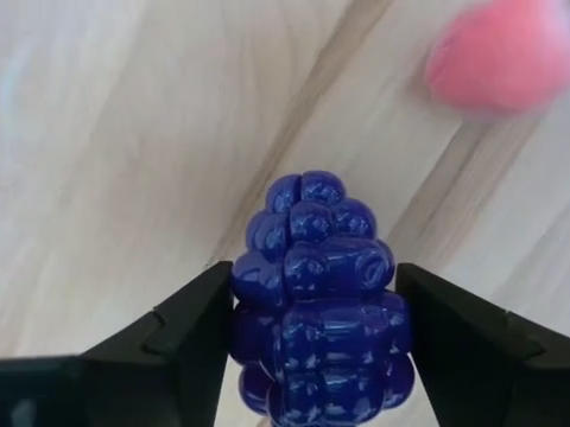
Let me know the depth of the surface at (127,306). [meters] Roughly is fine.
0.13 meters
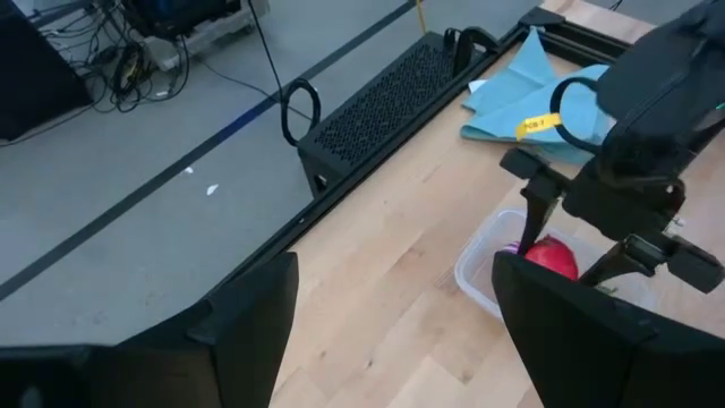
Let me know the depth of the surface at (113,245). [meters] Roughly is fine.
1.53 meters
